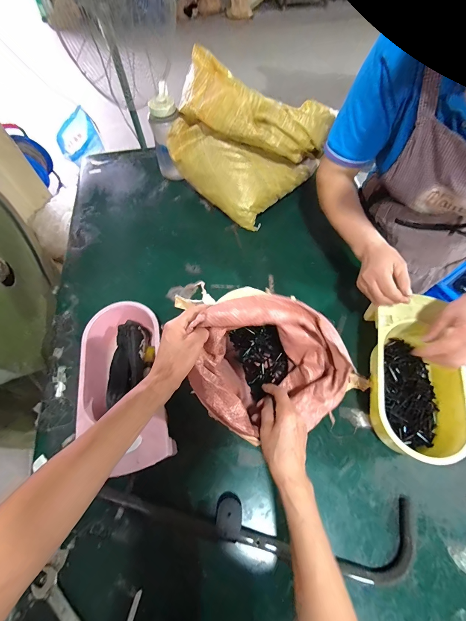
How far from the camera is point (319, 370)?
49.1cm

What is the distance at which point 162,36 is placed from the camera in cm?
134.3

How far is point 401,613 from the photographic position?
418 mm

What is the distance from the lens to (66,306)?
664 mm

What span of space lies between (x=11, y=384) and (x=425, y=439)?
95.6cm

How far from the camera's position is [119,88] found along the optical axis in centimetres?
129.9

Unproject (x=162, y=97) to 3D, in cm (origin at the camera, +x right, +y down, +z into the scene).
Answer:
(-17.8, -54.1, 71.7)

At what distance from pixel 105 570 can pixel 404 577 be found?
464 millimetres

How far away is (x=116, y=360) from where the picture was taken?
1.806ft

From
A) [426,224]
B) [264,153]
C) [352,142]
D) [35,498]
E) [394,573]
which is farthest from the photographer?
[264,153]

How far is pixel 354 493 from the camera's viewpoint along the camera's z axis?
486 mm

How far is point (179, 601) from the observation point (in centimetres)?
42.9

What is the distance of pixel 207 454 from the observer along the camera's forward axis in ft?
1.730

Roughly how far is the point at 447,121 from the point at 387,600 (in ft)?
2.452

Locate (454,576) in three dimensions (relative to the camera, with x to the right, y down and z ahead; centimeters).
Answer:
(34.0, 40.8, 43.3)

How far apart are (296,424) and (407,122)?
0.534 meters

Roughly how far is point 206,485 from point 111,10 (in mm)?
1619

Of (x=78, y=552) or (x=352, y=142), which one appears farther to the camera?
(x=352, y=142)

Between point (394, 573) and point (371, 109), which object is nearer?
point (394, 573)

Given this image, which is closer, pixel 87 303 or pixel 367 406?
pixel 367 406

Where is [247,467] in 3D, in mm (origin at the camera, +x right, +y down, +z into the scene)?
(26, 282, 508)

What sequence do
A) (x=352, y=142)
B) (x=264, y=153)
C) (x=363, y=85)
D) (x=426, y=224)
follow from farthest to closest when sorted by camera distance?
(x=264, y=153) → (x=426, y=224) → (x=352, y=142) → (x=363, y=85)

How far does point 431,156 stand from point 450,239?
26.1 centimetres
